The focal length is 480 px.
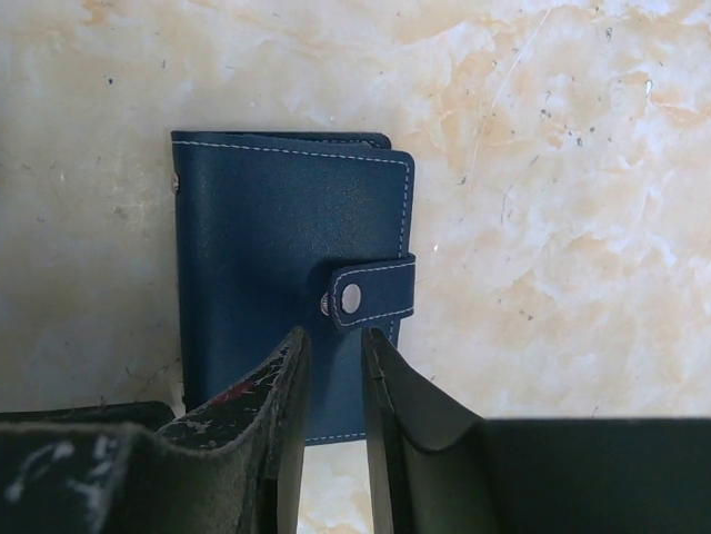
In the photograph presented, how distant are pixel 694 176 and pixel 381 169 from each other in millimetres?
159

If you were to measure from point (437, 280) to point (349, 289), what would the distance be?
0.160 ft

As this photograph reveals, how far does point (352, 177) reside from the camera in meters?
0.155

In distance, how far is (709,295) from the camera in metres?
0.239

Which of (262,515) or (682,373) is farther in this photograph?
(682,373)

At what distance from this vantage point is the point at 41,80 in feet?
0.459

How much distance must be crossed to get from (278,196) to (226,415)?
8.3 centimetres

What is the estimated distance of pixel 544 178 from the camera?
197 mm

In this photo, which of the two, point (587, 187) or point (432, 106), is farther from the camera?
point (587, 187)

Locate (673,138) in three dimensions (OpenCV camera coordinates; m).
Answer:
(0.140, -0.057, 0.212)

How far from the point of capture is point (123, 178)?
152 millimetres

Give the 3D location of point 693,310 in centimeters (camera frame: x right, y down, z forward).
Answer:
(16.8, 2.2, 23.8)

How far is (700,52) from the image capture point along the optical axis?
206 mm

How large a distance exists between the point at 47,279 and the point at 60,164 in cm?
3.7

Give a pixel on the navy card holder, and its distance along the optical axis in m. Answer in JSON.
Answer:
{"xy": [291, 256], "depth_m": 0.155}

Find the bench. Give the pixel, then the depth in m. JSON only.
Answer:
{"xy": [602, 167], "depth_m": 0.204}

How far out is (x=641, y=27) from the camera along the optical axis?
7.67 inches

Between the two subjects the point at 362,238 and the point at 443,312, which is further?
the point at 443,312

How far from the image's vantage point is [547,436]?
0.033m
